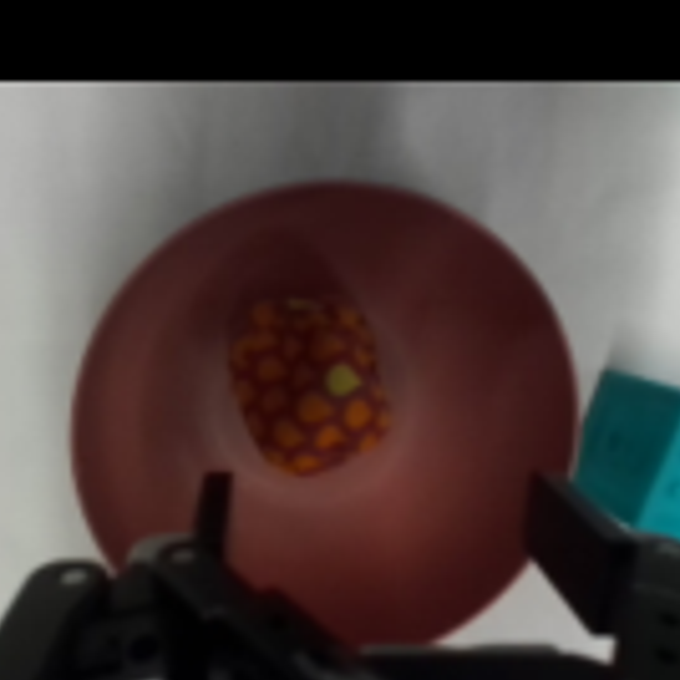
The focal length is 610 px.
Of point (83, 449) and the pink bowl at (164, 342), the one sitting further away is the pink bowl at (164, 342).
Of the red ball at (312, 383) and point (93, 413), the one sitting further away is the red ball at (312, 383).
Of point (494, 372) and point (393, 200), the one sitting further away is point (494, 372).
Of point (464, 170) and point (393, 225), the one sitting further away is point (464, 170).
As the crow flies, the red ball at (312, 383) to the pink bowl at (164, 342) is 59 millimetres.
